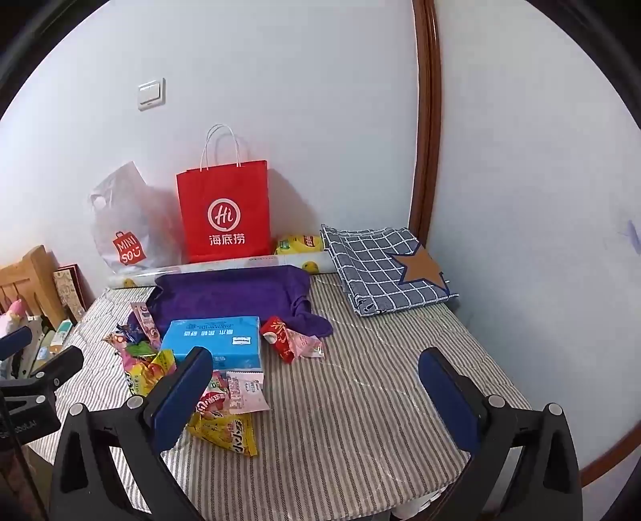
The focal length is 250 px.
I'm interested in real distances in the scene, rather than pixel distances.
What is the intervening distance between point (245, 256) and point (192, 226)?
6.31 inches

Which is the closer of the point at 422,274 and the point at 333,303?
the point at 333,303

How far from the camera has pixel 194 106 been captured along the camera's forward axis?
1.569 feet

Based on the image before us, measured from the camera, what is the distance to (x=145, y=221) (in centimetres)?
48.9

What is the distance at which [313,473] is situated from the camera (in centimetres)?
21.4

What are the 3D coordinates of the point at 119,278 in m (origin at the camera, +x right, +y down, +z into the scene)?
(-0.527, 0.000, 0.508)

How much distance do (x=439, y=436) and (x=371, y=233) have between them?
1.824 ft

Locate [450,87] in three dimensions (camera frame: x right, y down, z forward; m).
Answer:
(0.371, -0.528, 0.452)

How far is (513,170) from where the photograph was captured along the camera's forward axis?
353mm

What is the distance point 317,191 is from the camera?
0.68 m

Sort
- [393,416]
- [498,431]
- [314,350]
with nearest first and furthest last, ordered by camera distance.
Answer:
[498,431] → [393,416] → [314,350]

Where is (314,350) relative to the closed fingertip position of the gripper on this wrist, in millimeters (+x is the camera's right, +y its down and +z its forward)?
(-4, 75, 243)

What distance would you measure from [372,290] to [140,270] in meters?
0.59

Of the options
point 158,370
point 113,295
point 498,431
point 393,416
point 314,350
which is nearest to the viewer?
point 498,431

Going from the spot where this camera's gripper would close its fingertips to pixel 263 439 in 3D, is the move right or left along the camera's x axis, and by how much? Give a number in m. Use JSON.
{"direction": "left", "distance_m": 0.065}

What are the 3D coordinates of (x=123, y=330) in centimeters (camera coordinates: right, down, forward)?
(-32.4, 8.8, 31.5)

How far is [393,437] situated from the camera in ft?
0.82

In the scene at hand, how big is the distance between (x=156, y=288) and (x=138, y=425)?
0.53 m

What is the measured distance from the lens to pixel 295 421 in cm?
27.6

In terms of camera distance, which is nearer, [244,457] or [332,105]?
[244,457]

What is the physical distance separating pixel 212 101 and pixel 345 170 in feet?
1.40

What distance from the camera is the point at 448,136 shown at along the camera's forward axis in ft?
1.75

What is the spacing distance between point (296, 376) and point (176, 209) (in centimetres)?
58.1

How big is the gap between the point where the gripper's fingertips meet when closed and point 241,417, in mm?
207

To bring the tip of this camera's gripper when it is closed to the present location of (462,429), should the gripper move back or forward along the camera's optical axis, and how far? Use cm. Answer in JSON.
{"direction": "back", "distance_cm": 6.7}

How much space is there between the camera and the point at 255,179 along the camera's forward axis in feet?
1.71
